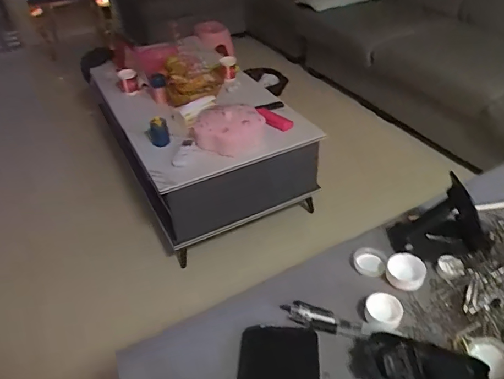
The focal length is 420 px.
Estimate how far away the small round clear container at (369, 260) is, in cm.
53.8
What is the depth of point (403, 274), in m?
0.50
